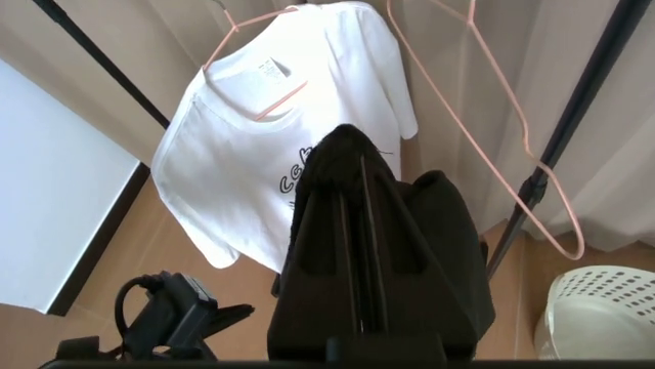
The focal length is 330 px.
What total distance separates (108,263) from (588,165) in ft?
6.632

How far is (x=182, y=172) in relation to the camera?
0.473 metres

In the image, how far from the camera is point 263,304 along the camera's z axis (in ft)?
4.528

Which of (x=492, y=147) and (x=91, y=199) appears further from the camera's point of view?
(x=91, y=199)

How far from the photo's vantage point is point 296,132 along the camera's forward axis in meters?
0.569

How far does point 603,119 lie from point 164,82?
3.765ft

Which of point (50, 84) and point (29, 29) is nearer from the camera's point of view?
point (29, 29)

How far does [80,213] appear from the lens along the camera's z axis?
5.347 ft

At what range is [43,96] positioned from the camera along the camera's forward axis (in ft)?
4.505

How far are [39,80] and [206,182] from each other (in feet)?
4.656

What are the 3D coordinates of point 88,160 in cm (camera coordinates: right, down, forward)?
(-115.7, -12.7, 160.7)

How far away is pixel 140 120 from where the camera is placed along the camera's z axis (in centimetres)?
140.3

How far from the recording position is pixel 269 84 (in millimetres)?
482

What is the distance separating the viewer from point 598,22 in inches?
20.75

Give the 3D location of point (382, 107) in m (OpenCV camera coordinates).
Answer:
(0.107, -0.152, 0.639)

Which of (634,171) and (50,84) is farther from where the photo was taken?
(50,84)

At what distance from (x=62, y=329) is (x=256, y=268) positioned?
1.003 metres

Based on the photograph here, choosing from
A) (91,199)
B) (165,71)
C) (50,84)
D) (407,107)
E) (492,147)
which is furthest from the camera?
(91,199)

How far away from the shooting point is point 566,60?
1.917ft

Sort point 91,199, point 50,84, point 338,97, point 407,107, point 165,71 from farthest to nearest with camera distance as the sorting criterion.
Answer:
1. point 91,199
2. point 50,84
3. point 165,71
4. point 407,107
5. point 338,97

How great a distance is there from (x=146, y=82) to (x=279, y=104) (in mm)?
812

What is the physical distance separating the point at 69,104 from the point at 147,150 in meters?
0.384

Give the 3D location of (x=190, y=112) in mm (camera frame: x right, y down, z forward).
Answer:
(-175, -96, 430)
